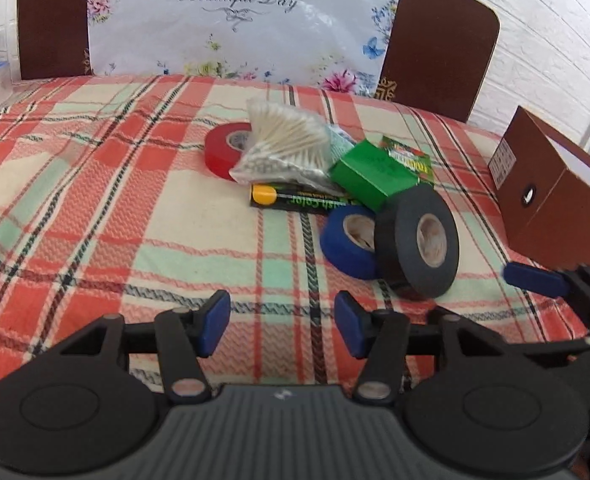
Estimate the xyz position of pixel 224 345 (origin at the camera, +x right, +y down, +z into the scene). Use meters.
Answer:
(-0.035, 0.054, 0.151)

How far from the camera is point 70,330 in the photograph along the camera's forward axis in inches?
5.16

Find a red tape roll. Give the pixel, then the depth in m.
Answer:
(225, 150), 0.245 m

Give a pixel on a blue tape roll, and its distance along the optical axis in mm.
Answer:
(347, 243), 199 mm

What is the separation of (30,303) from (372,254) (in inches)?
8.46

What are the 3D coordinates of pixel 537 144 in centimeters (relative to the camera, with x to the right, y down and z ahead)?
(26.1, -9.6, 24.9)

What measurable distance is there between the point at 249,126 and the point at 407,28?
0.329 metres

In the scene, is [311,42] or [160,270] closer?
[160,270]

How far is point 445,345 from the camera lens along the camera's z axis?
0.077 metres

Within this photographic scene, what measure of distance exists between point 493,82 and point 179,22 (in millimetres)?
571

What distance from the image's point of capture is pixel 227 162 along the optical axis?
23.7 centimetres

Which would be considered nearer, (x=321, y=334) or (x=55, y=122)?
(x=321, y=334)

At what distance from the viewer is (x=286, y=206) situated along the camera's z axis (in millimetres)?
228

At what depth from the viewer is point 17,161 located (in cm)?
20.1

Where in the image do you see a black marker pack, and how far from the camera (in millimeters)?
[295, 201], 226 millimeters

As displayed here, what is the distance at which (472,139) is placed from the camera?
42.8cm

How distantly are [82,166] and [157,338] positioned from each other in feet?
0.708

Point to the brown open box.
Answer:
(560, 201)

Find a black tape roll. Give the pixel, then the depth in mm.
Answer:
[417,243], 186 mm

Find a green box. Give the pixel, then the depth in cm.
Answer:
(368, 174), 22.0 cm

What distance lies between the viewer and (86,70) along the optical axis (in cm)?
37.2

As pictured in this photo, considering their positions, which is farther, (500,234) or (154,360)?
(500,234)

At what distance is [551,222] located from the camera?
0.226 m
